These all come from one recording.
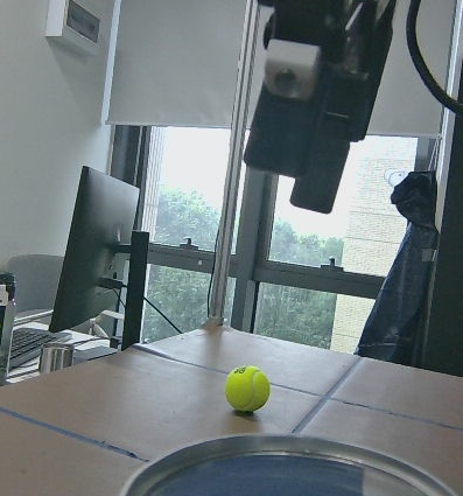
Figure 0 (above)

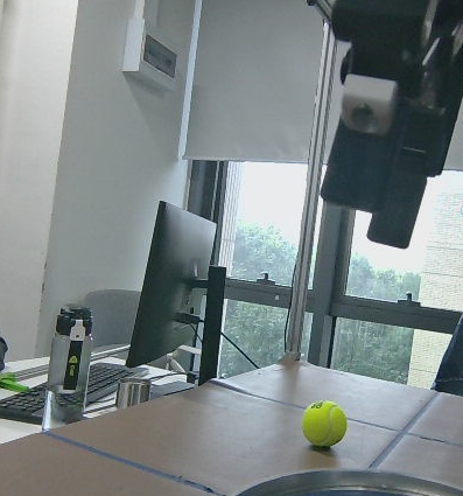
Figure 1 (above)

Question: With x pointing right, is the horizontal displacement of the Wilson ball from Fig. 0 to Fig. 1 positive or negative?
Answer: positive

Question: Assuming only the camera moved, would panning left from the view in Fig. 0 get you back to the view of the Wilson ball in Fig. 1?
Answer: yes

